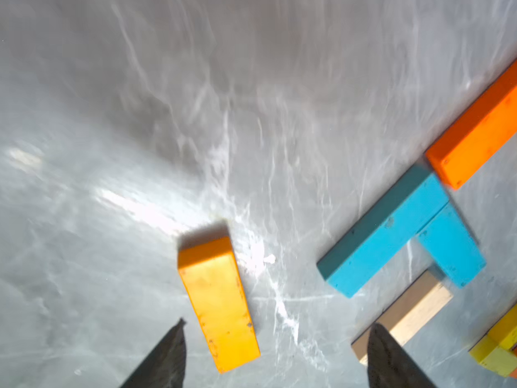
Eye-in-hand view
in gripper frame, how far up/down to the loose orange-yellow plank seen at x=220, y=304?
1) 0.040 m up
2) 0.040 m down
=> 2) 0.040 m down
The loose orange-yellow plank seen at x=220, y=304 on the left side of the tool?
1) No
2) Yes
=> 2) Yes
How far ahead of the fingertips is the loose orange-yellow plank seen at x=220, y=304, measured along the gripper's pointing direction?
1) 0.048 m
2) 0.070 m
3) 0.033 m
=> 1) 0.048 m
